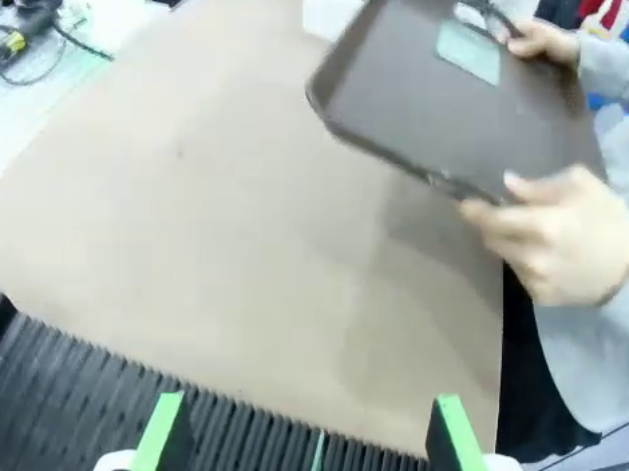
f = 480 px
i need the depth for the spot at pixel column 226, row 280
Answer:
45.7 centimeters, roughly.
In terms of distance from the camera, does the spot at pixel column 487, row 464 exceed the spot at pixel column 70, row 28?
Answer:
no
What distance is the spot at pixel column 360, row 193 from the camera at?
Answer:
Estimated at 58.0 centimeters.
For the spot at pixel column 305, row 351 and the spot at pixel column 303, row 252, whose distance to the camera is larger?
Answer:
I think the spot at pixel column 303, row 252.
